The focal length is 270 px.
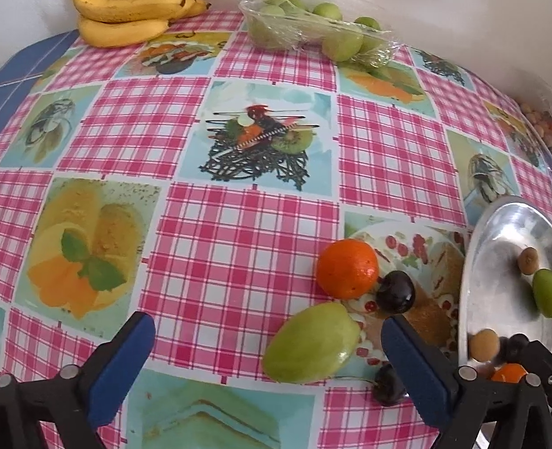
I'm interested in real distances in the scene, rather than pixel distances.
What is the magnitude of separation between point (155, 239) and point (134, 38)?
292mm

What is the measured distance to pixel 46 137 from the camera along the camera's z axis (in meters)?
0.20

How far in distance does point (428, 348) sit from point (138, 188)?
203mm

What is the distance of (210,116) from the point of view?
0.22 meters

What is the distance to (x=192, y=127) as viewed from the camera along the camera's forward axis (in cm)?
21.3

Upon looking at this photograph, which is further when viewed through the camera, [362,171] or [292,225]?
[362,171]

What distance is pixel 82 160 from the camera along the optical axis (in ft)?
0.63

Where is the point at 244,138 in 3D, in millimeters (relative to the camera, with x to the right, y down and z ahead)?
(-25, -70, 212)

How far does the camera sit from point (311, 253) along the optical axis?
0.18 metres

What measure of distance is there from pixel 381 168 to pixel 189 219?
15.7 cm

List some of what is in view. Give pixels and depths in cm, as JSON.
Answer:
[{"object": "steel bowl", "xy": [495, 272], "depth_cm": 18.4}, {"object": "dark plum", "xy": [396, 297], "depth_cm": 15.1}, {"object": "green mango", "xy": [311, 342], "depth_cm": 12.3}, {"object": "small dark fruit", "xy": [388, 385], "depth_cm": 13.0}]

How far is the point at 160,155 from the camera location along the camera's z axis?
0.651ft

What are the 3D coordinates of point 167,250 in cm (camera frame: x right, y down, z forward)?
(-7.1, 1.7, 16.9)

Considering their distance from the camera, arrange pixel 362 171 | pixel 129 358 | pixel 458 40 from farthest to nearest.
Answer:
1. pixel 458 40
2. pixel 362 171
3. pixel 129 358

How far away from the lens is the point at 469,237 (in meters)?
0.20

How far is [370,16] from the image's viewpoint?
30.2 cm

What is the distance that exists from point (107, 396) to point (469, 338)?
0.749 feet

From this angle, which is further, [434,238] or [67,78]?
[67,78]
